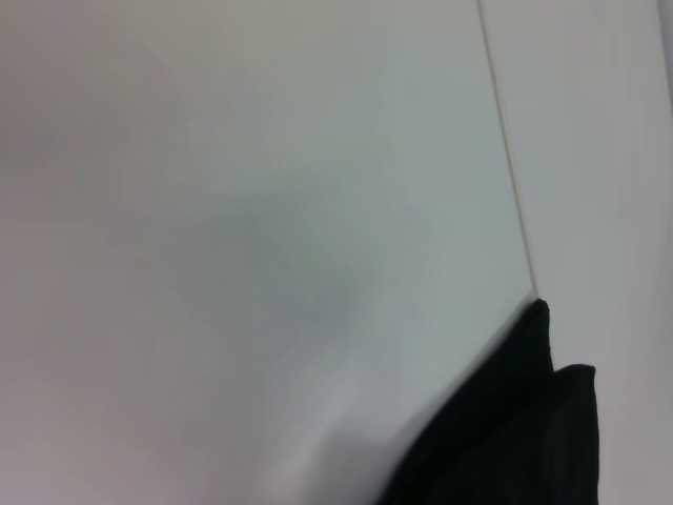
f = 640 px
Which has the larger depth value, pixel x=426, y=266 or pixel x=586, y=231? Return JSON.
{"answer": "pixel x=586, y=231"}
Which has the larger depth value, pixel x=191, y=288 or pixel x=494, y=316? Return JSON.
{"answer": "pixel x=494, y=316"}
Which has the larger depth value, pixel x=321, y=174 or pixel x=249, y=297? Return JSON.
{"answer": "pixel x=321, y=174"}
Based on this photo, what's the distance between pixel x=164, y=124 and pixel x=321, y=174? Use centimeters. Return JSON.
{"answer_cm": 5.8}
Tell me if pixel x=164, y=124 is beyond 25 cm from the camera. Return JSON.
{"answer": false}
